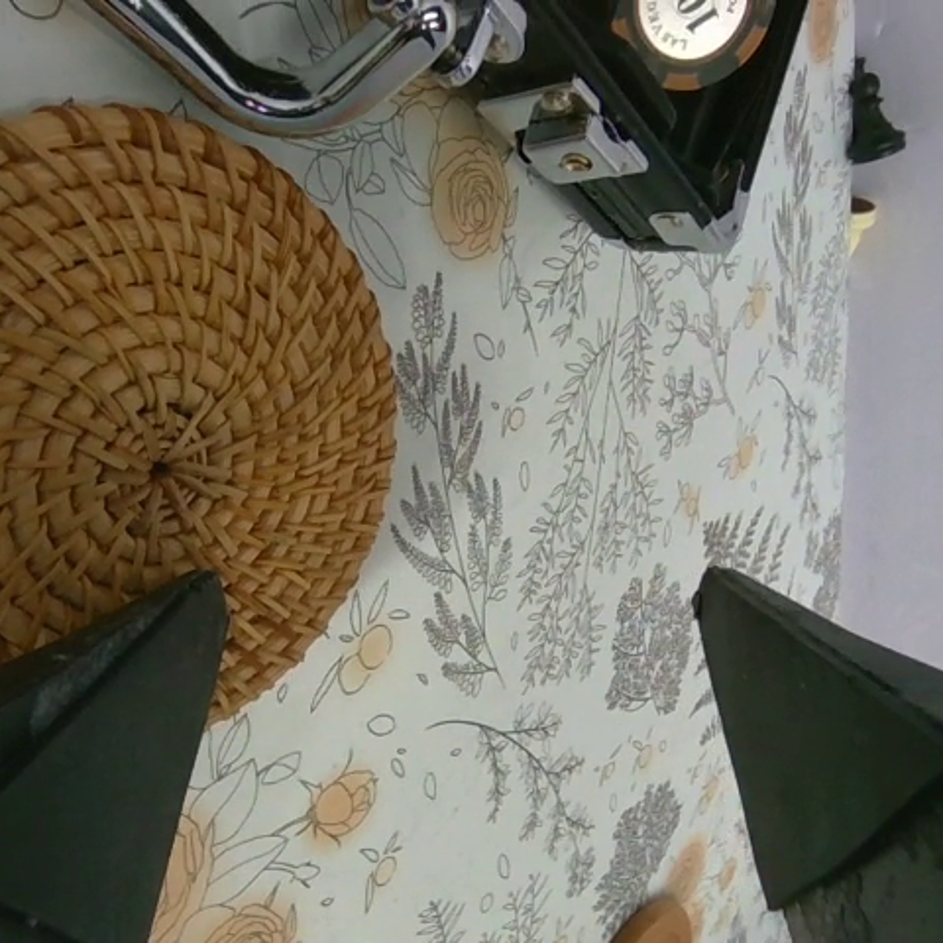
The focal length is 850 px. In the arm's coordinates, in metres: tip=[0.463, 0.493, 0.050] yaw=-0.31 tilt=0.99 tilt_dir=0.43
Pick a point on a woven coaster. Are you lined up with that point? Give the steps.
Woven coaster: at (77, 403)
Where the gripper would land if lowered vertically: (351, 548)
Error right in the image ~ -0.051 m
Error up in the image ~ 0.037 m
Image right, in the arm's axes = (cos(yaw), sin(yaw)) = (cos(-0.31), sin(-0.31)) = (0.952, -0.305)
Image up, in the arm's axes = (-sin(yaw), cos(yaw)) = (0.305, 0.952)
Move = error right * image right + error up * image up = -0.051 * (0.952, -0.305) + 0.037 * (0.305, 0.952) = (-0.037, 0.051) m
Target = tip + move = (0.463, 0.493) + (-0.037, 0.051) = (0.426, 0.544) m
Length of the move = sqrt((-0.037)**2 + 0.051**2) = 0.063 m
Lined up (within 0.02 m)? 0.063 >= 0.02, so no
